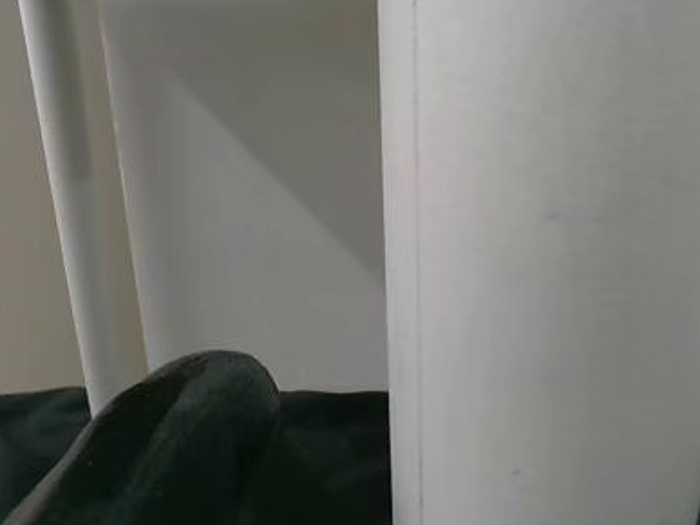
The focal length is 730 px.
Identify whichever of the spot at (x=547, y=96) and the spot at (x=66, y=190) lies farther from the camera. spot at (x=66, y=190)
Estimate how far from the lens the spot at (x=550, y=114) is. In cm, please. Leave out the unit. 6.1
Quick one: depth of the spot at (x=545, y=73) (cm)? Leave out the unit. 6.1
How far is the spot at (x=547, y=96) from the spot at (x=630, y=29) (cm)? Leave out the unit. 0.9
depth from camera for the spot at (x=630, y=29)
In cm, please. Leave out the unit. 5.9
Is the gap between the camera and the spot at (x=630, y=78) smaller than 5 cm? nope
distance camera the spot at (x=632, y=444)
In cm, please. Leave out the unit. 6.9
